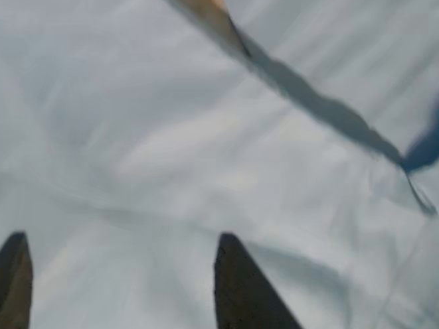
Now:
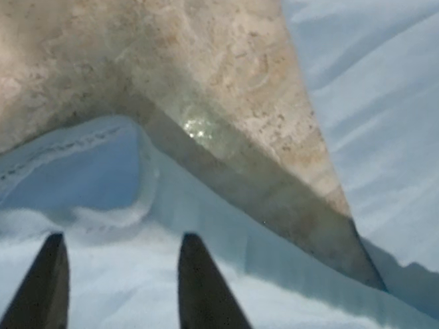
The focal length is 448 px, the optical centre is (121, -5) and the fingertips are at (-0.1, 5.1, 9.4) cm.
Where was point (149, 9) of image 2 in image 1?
out of view
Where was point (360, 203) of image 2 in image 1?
out of view
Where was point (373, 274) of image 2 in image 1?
[249, 56]
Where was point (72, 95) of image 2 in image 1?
out of view
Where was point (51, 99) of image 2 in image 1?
out of view
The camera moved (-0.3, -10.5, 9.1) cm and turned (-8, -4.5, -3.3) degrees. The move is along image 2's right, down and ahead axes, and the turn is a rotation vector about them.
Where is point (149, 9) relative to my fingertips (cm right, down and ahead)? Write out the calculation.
Match in image 1: out of view, so can't triangulate
Depth by eye ≈ 11.3 cm
Right of the camera = (x - centre x) × depth / focal length = (149 - 121) × 11.3 / 448 = 0.7 cm
Down from the camera = (y - centre y) × depth / focal length = (9 - (-5)) × 11.3 / 448 = 0.4 cm
From the fingertips = (right, down, depth) - fingertips = (0.7, 0.4, 11.3) - (-0.1, 5.1, 9.4) = (0.8, -4.7, 1.9) cm
Between the fingers? no
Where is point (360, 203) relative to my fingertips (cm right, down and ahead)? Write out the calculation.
Match in image 1: out of view, so can't triangulate
Depth by eye ≈ 16.9 cm
Right of the camera ≈ 9.1 cm
Down from the camera ≈ 7.4 cm
From the fingertips = (right, down, depth) - fingertips = (9.1, 7.4, 16.9) - (-0.1, 5.1, 9.4) = (9.2, 2.3, 7.5) cm
Between the fingers? no
